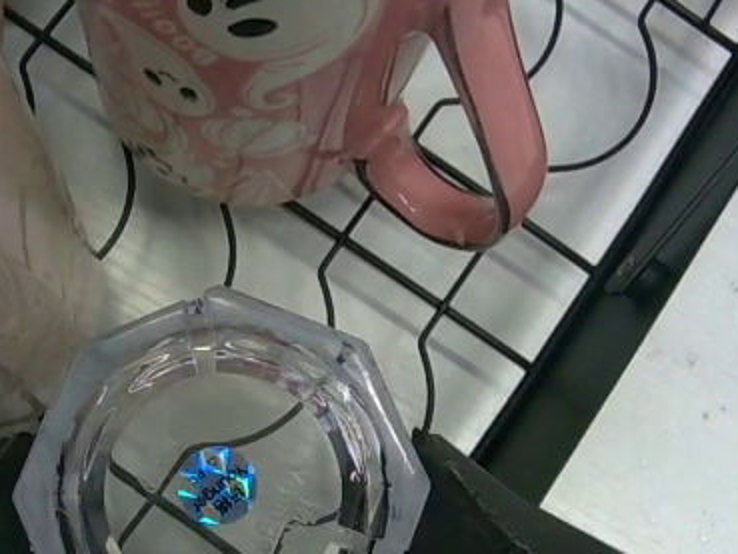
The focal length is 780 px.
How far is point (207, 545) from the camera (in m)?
0.13
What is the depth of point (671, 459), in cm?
25.1
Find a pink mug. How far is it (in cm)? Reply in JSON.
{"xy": [263, 17], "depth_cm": 12.7}
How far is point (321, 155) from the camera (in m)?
0.19
